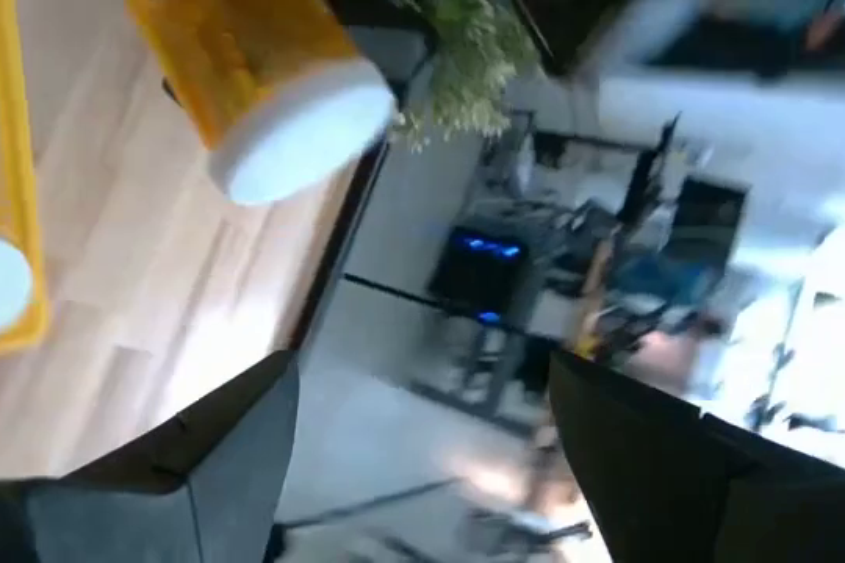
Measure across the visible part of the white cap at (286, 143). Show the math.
Physical span: about 3.9 cm
Edge pixels: (223, 189), (380, 78)
Span in the image = sqrt((380 - 223)^2 + (189 - 78)^2) = 192 px
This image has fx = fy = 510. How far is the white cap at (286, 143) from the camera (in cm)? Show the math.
Depth = focal length * physical span / span in the image = 510 * 3.9 / 192 = 10.4 cm
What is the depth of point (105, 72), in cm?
28.4
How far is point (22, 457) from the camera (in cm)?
30.6
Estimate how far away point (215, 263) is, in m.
0.396
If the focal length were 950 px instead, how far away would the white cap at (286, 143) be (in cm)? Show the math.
Depth = focal length * physical span / span in the image = 950 * 3.9 / 192 = 19.3 cm
